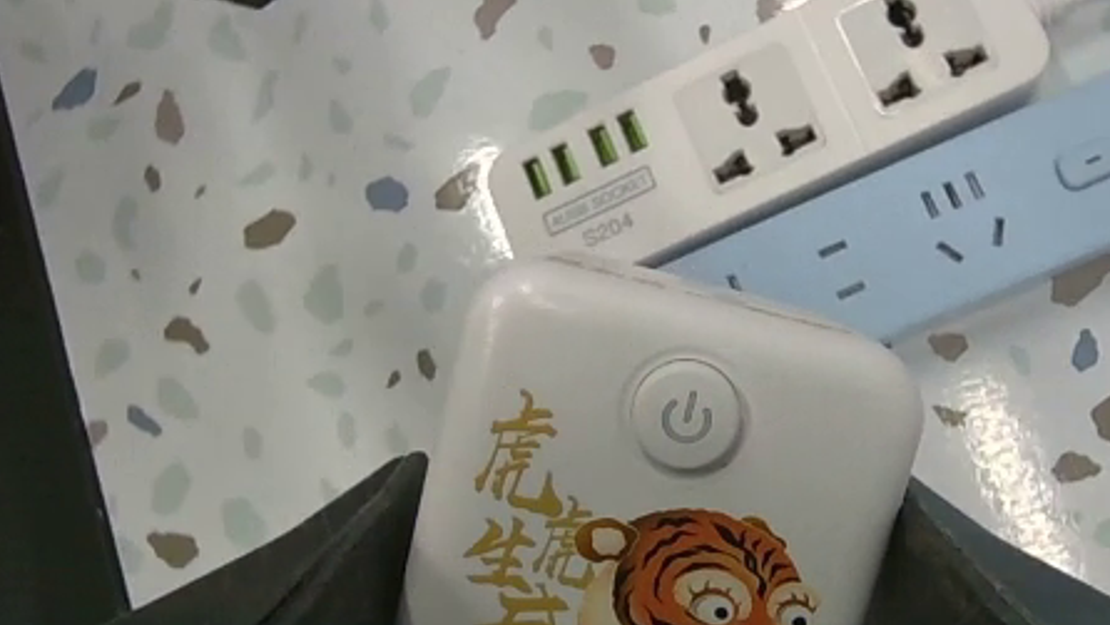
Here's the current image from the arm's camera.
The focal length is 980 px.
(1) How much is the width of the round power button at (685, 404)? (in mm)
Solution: 12 millimeters
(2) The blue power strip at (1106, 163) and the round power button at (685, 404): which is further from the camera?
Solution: the blue power strip
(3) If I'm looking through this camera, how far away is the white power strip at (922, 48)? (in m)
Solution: 0.266 meters
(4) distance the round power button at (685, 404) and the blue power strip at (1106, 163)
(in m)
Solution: 0.193 meters
